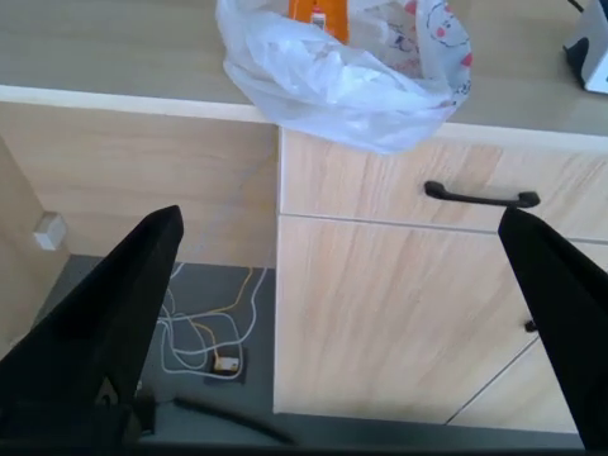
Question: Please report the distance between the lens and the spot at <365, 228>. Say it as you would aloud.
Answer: Fifty-two centimetres.

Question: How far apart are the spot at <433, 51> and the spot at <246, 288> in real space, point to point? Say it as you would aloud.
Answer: One hundred two centimetres.

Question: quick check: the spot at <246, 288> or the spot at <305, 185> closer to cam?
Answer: The spot at <305, 185>.

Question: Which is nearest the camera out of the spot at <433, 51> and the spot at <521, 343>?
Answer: The spot at <433, 51>.

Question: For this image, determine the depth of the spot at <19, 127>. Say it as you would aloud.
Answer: One hundred one centimetres.

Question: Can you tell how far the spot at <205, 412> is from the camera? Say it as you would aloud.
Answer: One hundred eleven centimetres.

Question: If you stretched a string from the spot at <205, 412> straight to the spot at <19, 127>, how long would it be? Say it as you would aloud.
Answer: Eighty-five centimetres.

